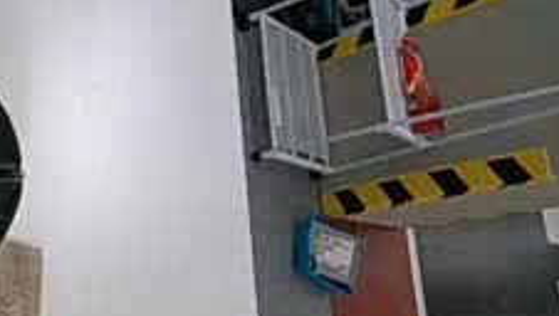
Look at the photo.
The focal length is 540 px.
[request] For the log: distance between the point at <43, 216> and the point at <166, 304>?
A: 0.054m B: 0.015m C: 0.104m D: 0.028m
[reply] C
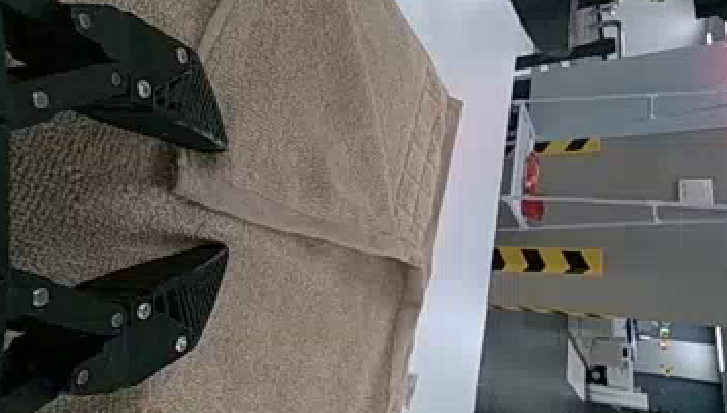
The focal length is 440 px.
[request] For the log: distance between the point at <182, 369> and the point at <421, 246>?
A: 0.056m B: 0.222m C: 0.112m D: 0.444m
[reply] B
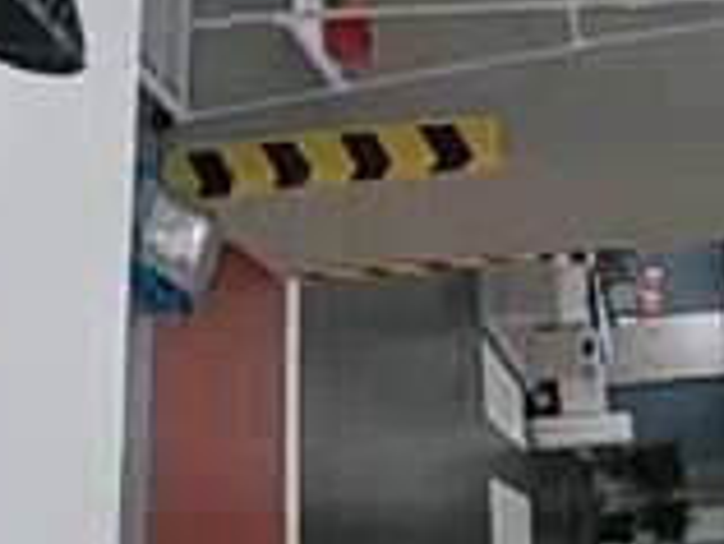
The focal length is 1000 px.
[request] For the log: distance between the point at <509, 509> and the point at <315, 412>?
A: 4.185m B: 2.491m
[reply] A
